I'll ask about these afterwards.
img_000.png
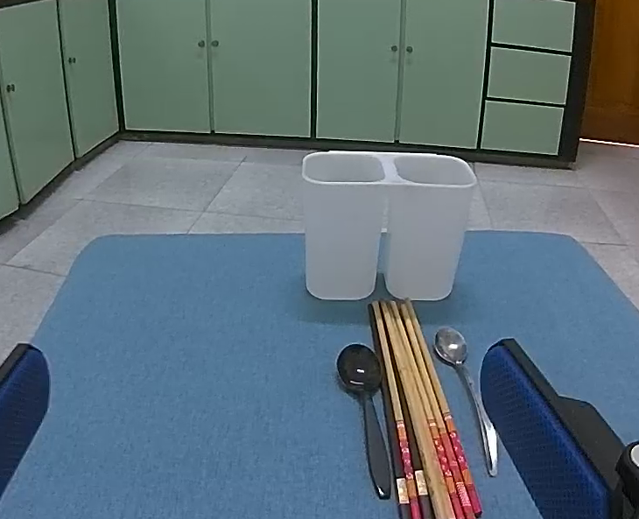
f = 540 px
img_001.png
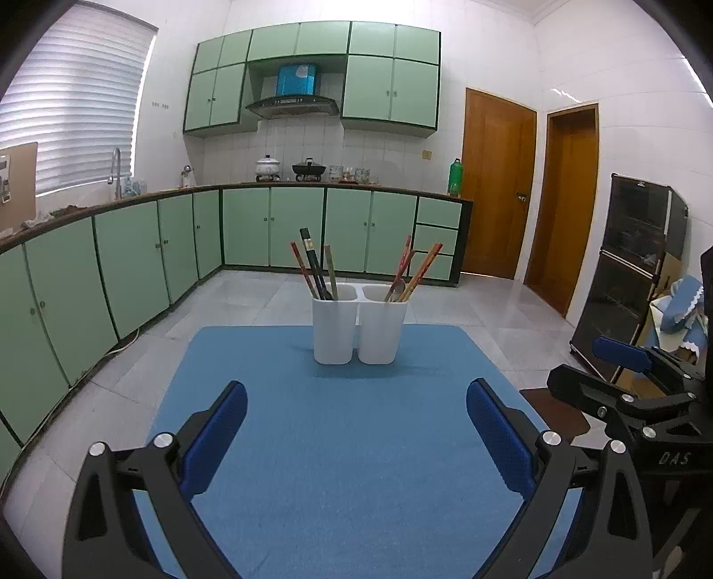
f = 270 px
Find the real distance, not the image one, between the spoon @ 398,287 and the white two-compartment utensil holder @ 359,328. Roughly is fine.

93 mm

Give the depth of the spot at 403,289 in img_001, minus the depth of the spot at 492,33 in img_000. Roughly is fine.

-1508 mm

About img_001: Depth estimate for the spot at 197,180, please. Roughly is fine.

2312 mm

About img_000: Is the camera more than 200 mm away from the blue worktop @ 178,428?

yes

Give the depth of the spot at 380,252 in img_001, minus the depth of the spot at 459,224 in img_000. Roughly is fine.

1725 mm

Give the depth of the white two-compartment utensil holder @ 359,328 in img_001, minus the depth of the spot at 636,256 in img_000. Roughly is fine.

-1135 mm

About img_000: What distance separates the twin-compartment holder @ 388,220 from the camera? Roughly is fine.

467 mm

